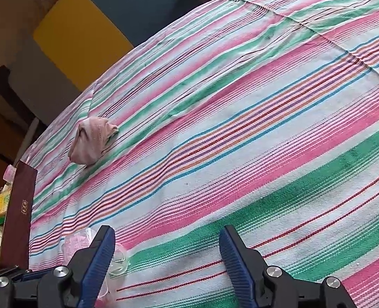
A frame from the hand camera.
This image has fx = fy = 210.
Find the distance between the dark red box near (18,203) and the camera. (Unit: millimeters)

~288 mm

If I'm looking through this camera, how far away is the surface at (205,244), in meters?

~0.120 m

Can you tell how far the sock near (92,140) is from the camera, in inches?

~9.3 in

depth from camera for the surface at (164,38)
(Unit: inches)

~14.2 in

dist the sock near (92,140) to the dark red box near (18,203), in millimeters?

~221 mm

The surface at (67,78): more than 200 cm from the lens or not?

No

